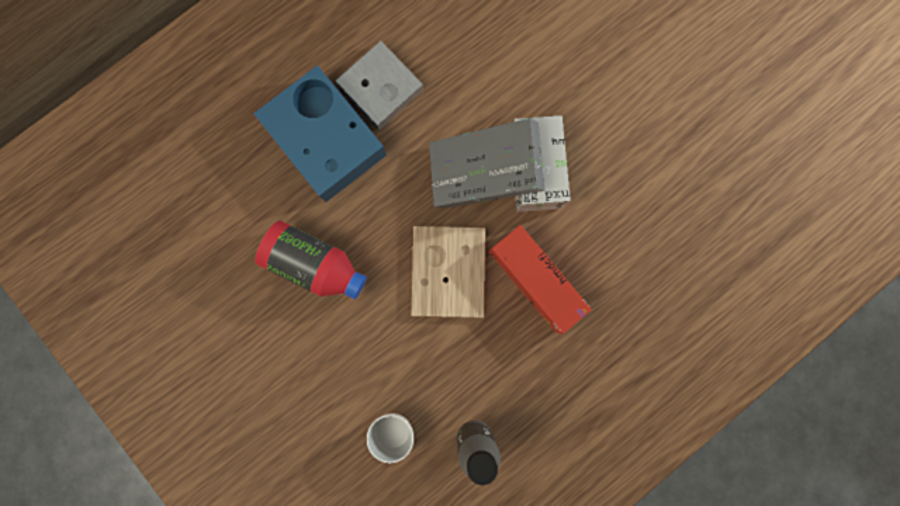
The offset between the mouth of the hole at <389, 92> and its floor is 0.5 cm.
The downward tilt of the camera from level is 85°.
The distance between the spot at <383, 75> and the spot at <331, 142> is 11.1 cm.
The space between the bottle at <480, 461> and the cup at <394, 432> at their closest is 5.0 cm.
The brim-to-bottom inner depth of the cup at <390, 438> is 3.8 cm.
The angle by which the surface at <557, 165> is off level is 0°.
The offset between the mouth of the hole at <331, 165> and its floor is 0.5 cm.
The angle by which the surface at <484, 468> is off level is 0°.
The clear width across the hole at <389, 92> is 2.3 cm.
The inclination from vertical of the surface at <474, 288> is 90°.
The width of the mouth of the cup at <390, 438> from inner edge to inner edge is 5.0 cm.
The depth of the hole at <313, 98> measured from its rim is 2.5 cm.
